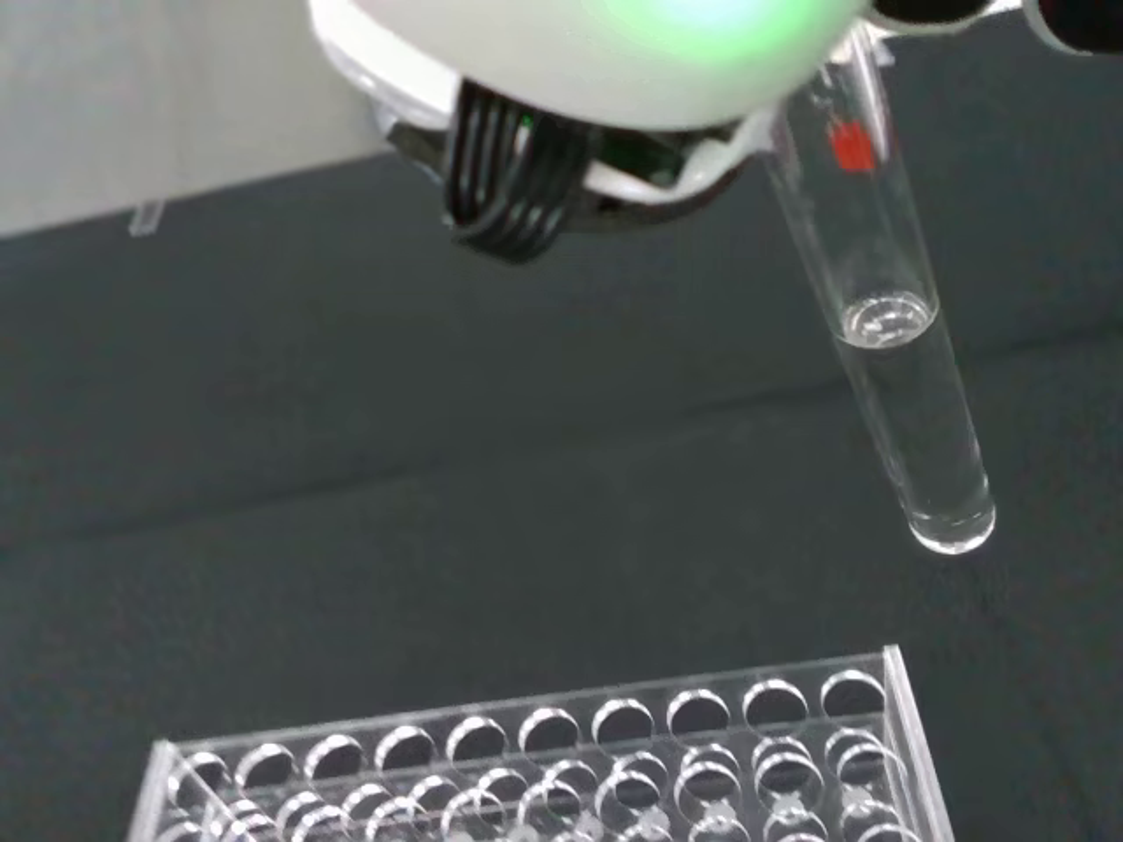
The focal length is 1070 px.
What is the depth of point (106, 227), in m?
0.78
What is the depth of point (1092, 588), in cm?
41.8
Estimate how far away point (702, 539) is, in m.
0.47
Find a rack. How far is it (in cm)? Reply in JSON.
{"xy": [562, 765], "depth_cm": 34.2}
